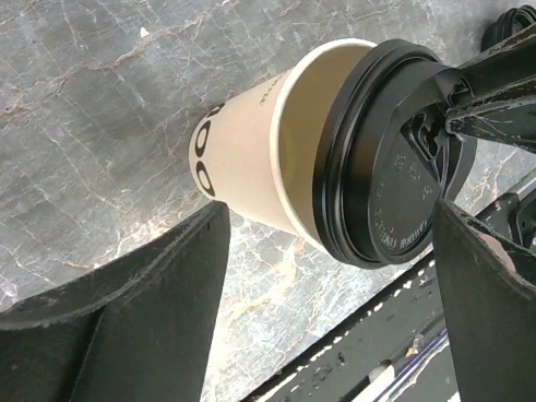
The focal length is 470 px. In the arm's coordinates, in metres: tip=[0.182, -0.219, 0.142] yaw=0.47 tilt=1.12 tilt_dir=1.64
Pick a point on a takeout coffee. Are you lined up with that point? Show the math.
Takeout coffee: pixel (248, 148)
Where the gripper would land, going straight down: (304, 211)
Error right in the image ≈ -0.005 m
Error up in the image ≈ 0.024 m
Image right, in the arm's axes = (cos(yaw), sin(yaw)) = (cos(0.47), sin(0.47)) = (0.892, 0.453)
Image up, in the arm's axes = (-sin(yaw), cos(yaw)) = (-0.453, 0.892)
Move = error right × image right + error up × image up = -0.005 × (0.892, 0.453) + 0.024 × (-0.453, 0.892) = (-0.015, 0.019) m
Target = tip + move = (0.182, -0.219) + (-0.015, 0.019) = (0.167, -0.200) m
Length of the move = √((-0.015)² + 0.019²) = 0.024 m
Lined up (within 0.02 m)? 0.024 ≥ 0.02, so no
